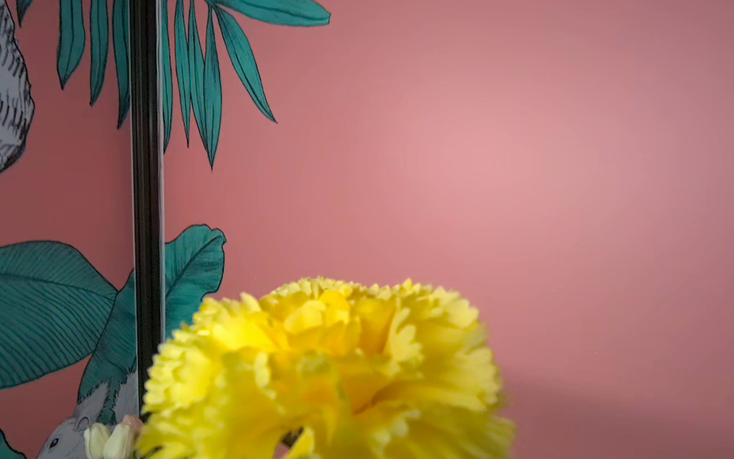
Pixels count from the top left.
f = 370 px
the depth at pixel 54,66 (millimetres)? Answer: 489 mm
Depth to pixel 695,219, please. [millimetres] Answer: 354 mm
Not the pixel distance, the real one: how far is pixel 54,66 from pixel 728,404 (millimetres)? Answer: 837 mm
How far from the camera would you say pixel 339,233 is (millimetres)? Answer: 494 mm
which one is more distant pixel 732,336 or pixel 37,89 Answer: Pixel 37,89
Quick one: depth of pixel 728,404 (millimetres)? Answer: 348 mm
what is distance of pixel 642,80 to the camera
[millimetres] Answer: 366 mm
